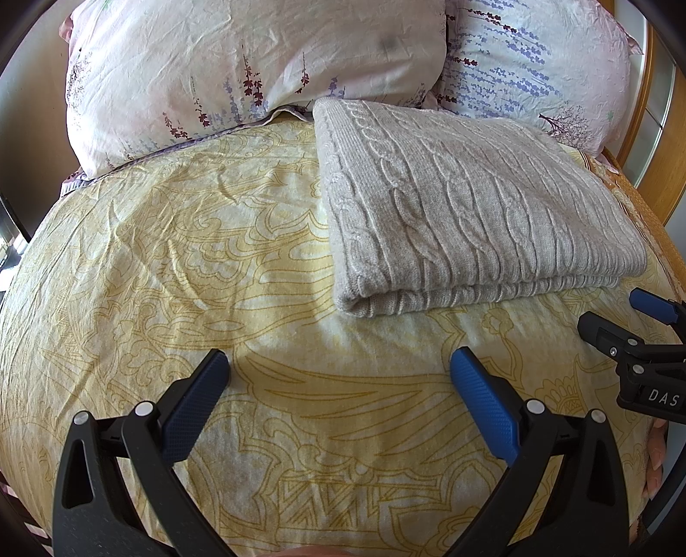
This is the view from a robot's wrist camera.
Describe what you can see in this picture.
A folded cable-knit garment lies on a bed with a yellow patterned sheet, with floral pillows behind it and black gripper fingers with blue pads in the foreground.
Depth comparison between the spot at pixel (417, 359) and the spot at pixel (282, 115): which is farther?
Of the two, the spot at pixel (417, 359) and the spot at pixel (282, 115), the farther is the spot at pixel (282, 115).
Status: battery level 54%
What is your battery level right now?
54%
In terms of distance to the camera, which is greater: the yellow patterned bed sheet located at (178, 256) or the spot at pixel (181, 423)?
Between the spot at pixel (181, 423) and the yellow patterned bed sheet located at (178, 256), the one that lies farther from the camera is the yellow patterned bed sheet located at (178, 256).
The spot at pixel (345, 403) — depth?
The distance between the camera and the spot at pixel (345, 403) comes out to 4.0 inches.
Is the spot at pixel (328, 392) more than 10 inches from where the picture was taken? Answer yes or no.
No
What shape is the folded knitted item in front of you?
Roughly rectangular
